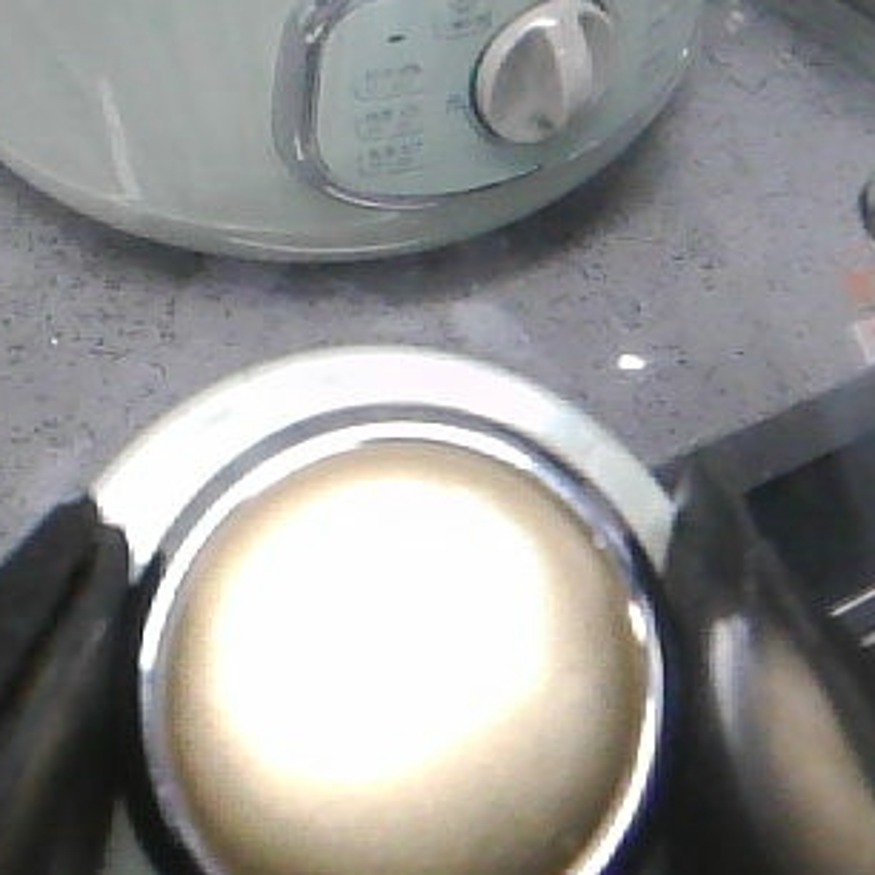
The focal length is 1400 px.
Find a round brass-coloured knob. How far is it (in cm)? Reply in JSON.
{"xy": [401, 650], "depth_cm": 10.6}
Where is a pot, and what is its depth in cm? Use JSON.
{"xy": [433, 72], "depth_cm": 32.4}
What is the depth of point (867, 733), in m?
0.084
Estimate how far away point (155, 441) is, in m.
0.121
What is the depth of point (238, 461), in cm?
11.4
